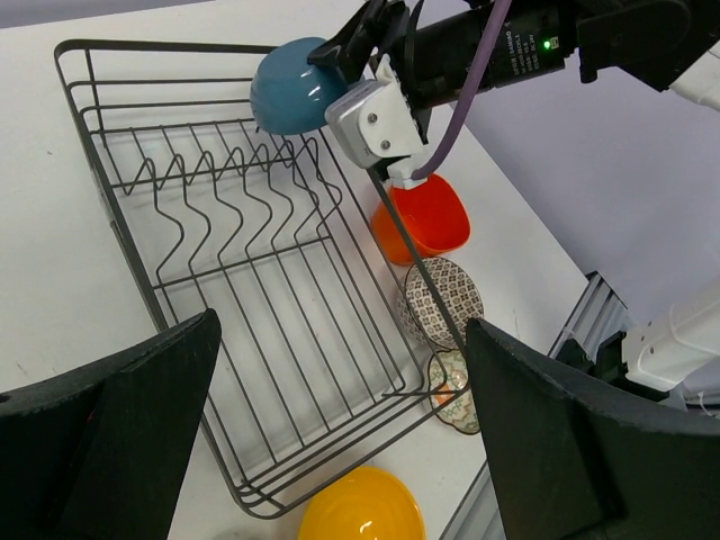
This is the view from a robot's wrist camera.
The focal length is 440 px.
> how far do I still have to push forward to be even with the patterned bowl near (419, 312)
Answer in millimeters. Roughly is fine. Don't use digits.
two hundred nineteen millimetres
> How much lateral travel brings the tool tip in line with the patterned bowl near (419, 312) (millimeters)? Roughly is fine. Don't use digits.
seventy-five millimetres to the right
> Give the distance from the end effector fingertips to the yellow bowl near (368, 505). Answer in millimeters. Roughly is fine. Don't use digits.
three hundred twenty-seven millimetres
